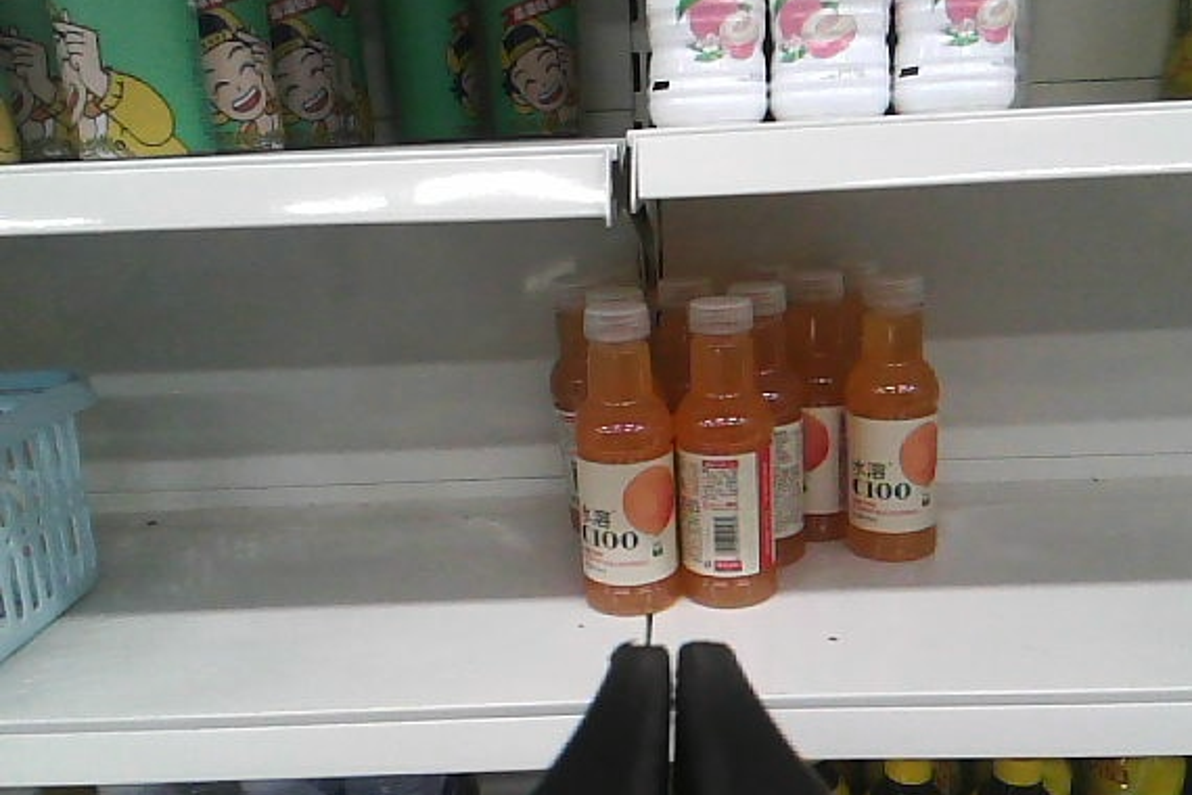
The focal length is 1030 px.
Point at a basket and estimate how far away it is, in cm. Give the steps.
Location: (49, 557)
Edge pixels: (48, 373), (48, 624)
Apparent size = 624 - 373 = 251 px
Physical size ≈ 16.9 cm
Distance from the camera = focal length · physical size / apparent size = 1030 · 16.9 / 251 = 69.4 cm
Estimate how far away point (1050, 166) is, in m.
0.453
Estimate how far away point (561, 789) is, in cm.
8.4
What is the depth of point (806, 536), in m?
0.757
